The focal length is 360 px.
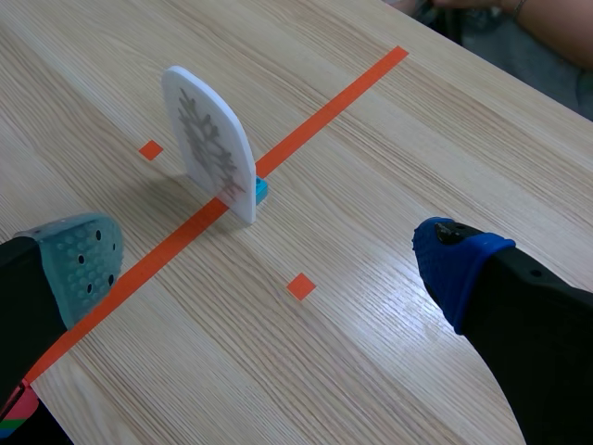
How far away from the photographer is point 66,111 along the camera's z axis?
406 millimetres

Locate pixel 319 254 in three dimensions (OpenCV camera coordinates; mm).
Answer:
(17, 32, 349)

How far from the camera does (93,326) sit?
31.0 centimetres

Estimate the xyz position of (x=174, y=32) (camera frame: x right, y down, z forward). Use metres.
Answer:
(-0.166, -0.245, 0.468)

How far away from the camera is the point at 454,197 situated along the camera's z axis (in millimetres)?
383

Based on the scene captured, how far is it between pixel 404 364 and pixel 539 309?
0.267 m

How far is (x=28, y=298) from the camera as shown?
0.260 ft

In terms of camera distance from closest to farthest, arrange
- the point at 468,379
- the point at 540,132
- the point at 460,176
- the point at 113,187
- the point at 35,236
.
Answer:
the point at 35,236
the point at 468,379
the point at 113,187
the point at 460,176
the point at 540,132

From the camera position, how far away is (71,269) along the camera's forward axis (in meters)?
0.090

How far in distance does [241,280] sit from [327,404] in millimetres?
129

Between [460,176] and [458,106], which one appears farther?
[458,106]

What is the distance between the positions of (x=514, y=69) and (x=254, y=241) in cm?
47.9

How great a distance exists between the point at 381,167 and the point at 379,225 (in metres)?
0.070

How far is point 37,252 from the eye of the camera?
0.080 m

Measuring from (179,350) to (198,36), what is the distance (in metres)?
0.387

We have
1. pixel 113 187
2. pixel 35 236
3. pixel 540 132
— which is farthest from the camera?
pixel 540 132

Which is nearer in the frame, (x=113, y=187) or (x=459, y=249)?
(x=459, y=249)

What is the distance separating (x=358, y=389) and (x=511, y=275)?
258 mm

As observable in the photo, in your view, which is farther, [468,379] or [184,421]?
[468,379]

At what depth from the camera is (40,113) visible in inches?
15.85

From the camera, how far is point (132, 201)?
0.362 meters

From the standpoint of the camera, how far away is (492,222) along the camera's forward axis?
1.224 ft

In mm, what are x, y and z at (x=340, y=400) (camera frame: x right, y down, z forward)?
(32, 148, 296)
